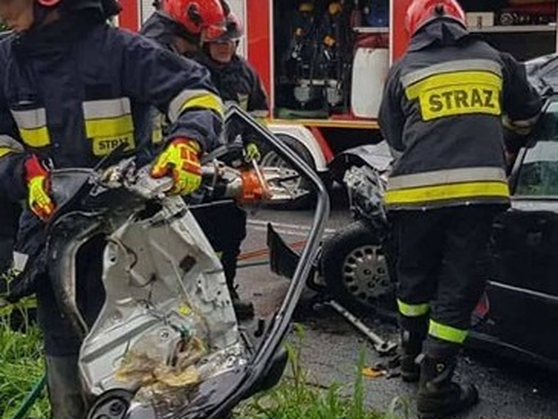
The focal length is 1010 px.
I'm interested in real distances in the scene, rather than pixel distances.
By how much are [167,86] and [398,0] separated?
6.55 meters

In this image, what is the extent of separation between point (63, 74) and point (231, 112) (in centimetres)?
54

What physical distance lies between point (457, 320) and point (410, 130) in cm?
84

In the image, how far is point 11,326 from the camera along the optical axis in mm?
4934

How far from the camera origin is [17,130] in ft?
10.7

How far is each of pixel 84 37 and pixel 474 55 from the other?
1784 millimetres

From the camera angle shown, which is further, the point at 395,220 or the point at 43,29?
the point at 395,220

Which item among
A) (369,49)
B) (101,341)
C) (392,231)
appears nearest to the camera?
(101,341)

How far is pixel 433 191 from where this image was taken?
4.13 meters

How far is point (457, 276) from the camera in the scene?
13.7 feet

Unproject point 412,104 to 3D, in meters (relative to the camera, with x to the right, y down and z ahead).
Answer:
(0.58, -0.45, 4.34)

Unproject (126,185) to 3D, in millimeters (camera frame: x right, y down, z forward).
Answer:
(-405, -63, 2758)

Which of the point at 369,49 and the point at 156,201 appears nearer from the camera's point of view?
the point at 156,201

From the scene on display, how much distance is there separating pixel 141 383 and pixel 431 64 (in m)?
2.14

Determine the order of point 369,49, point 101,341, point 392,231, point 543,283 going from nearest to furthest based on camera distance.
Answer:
1. point 101,341
2. point 543,283
3. point 392,231
4. point 369,49

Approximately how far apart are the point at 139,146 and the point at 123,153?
0.10 meters

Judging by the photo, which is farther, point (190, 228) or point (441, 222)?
point (441, 222)

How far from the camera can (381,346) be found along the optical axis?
5.13 m

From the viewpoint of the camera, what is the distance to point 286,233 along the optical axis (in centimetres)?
842

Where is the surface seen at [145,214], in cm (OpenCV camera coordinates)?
(-36, 2, 284)

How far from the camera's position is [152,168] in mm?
2793

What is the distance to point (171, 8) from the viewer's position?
5568 mm

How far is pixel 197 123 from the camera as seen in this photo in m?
2.96
